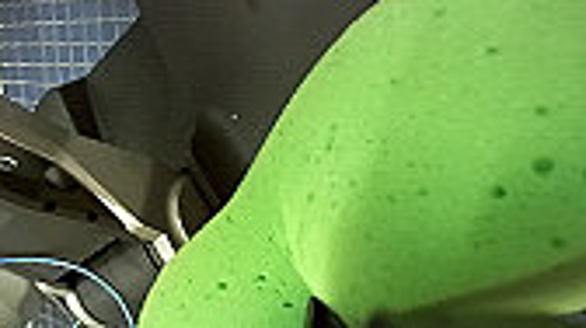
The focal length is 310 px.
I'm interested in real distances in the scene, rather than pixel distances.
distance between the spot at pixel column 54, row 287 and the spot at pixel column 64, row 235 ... 10 centimetres.
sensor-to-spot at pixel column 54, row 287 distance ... 31 centimetres.
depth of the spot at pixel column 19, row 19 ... 78 centimetres.
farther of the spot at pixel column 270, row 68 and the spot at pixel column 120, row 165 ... The spot at pixel column 270, row 68.
